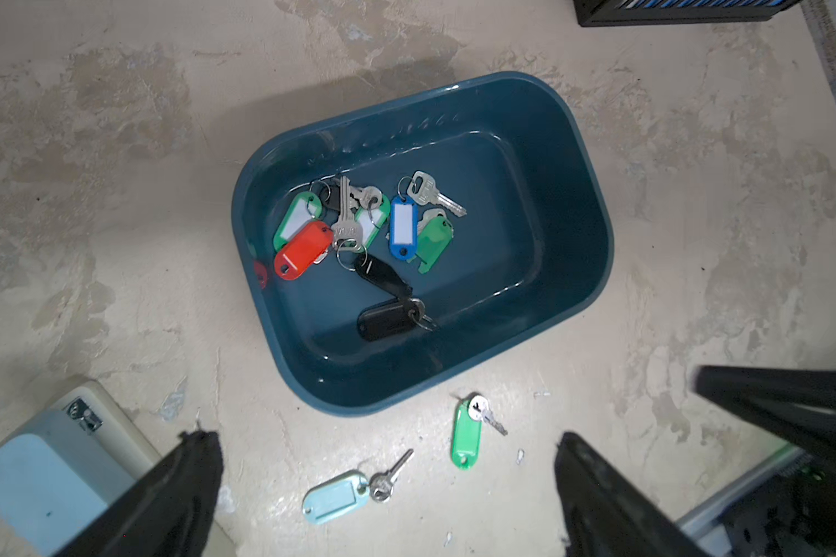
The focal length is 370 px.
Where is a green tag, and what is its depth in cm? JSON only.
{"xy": [306, 206], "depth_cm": 27.2}
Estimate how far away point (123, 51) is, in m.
0.263
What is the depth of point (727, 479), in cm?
34.5
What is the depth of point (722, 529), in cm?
33.9
